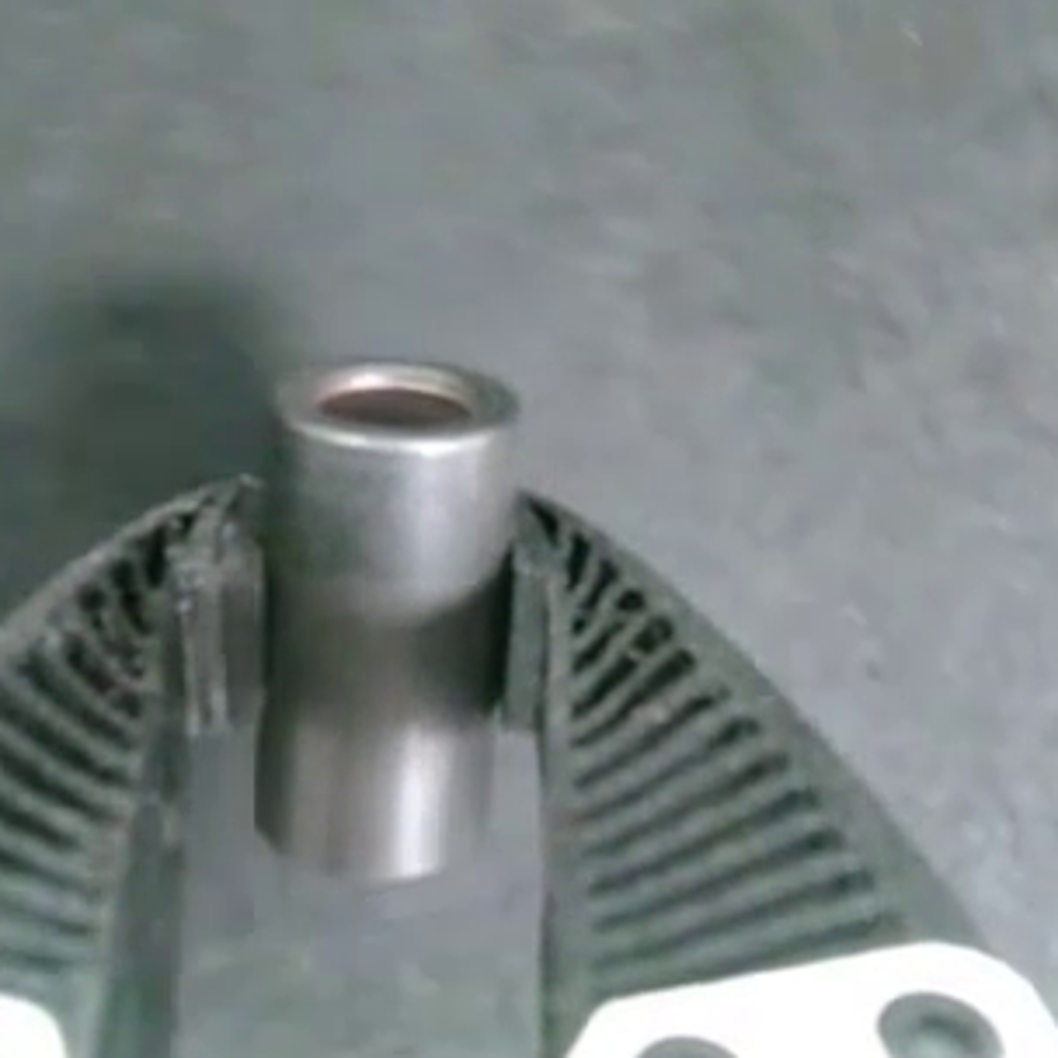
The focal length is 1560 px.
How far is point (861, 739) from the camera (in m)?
0.16
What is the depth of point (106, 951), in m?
0.08
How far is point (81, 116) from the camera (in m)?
0.15
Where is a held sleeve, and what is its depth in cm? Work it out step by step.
Pixel: (391, 638)
Endpoints: (391, 363), (391, 878)
Size in pixels = 878 − 363 = 515 px
Actual size ≈ 4.0 cm
Distance from the camera = focal length × actual size ÷ size in pixels = 1560 × 4.0 ÷ 515 = 12.1 cm
